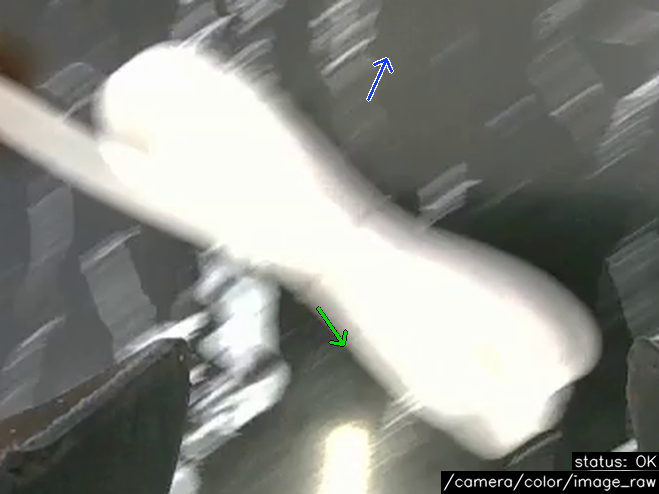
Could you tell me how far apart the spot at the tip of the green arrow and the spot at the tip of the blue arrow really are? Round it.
About 10 centimeters.
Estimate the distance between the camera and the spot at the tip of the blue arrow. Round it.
About 27 centimeters.
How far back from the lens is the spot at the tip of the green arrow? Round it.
About 26 centimeters.
